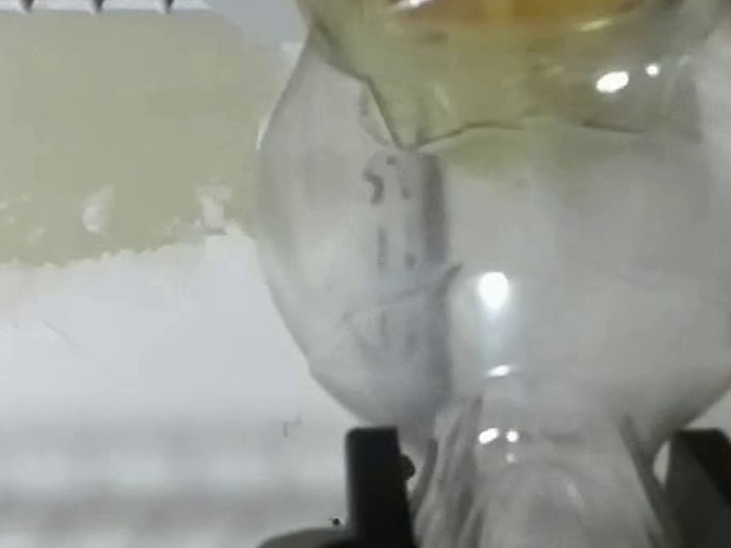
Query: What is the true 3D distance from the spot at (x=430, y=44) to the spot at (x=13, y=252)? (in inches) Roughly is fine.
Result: 12 inches
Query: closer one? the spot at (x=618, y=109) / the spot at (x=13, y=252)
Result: the spot at (x=618, y=109)
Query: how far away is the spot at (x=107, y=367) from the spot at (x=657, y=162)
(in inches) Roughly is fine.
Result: 12 inches
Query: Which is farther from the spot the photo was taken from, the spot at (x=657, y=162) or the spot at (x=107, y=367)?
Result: the spot at (x=107, y=367)
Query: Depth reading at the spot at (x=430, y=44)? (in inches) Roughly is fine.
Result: 7 inches
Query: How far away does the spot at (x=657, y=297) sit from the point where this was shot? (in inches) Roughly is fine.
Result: 7 inches
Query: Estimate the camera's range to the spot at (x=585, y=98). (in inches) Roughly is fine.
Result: 7 inches
